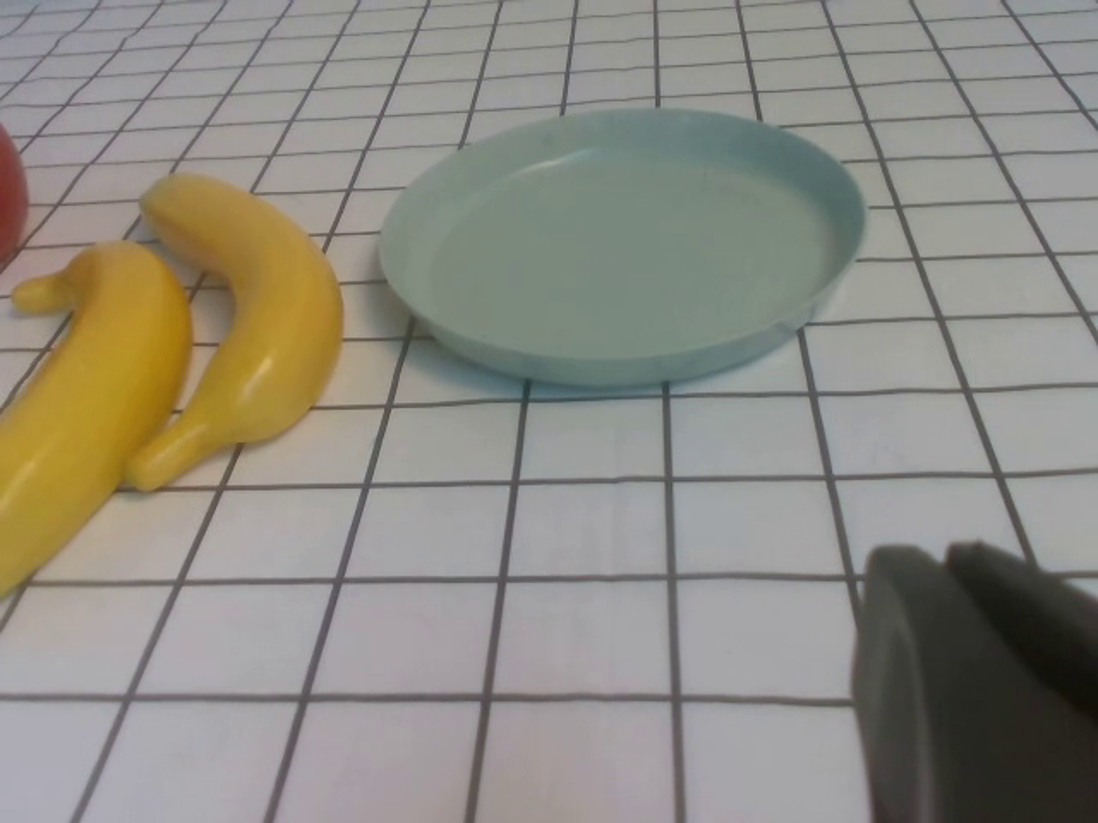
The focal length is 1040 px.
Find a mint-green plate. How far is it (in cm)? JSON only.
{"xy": [628, 239], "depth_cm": 47.0}
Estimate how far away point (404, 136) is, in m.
0.60
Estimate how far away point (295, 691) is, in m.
0.30
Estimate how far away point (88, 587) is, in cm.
33.8
